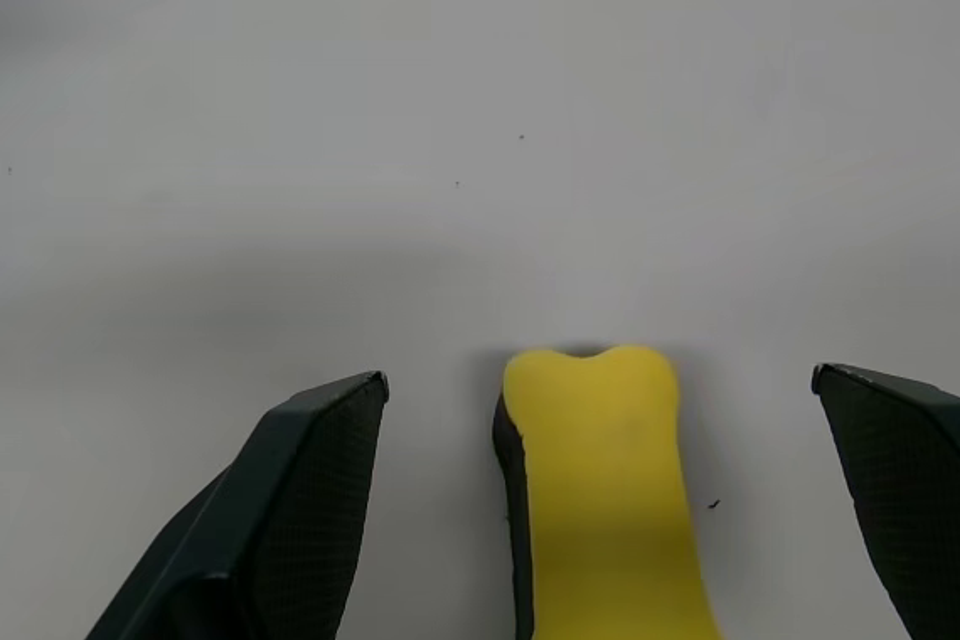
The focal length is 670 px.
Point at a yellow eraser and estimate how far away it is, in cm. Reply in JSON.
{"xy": [617, 531], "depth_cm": 12.2}
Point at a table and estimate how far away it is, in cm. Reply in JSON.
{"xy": [507, 135], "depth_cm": 18.5}
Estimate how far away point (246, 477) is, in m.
0.067
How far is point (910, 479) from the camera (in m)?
0.079
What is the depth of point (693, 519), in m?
0.142
